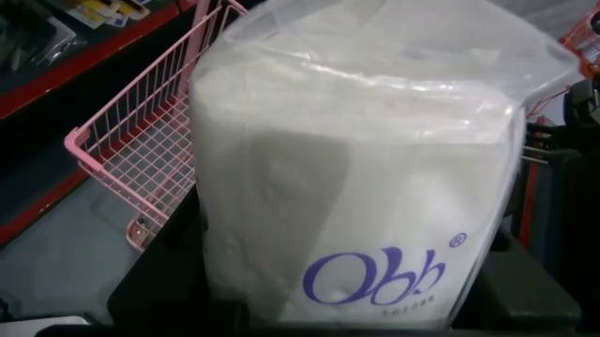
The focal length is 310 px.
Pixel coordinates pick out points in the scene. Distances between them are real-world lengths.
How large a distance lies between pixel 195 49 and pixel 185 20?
0.418m

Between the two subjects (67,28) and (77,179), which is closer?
(67,28)

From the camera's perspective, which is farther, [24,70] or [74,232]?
[74,232]

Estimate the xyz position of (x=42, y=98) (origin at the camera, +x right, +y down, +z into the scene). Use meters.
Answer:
(-0.628, -0.173, 0.750)

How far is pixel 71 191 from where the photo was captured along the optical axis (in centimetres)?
107.2

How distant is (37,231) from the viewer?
1005 millimetres

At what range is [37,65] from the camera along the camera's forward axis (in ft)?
2.366

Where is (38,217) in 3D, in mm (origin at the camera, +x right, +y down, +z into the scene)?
(-853, 162, 1006)

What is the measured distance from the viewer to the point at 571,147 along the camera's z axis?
4.042ft

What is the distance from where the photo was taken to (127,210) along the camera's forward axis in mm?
1124

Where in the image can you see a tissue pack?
[356,159]

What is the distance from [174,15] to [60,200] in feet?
2.402

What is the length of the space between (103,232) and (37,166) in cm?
29.6

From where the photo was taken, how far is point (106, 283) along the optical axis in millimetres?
1045

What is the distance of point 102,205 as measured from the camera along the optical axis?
3.609ft

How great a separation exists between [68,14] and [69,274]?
803 mm

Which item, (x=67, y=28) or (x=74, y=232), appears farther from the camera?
(x=74, y=232)

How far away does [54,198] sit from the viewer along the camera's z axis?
3.299ft
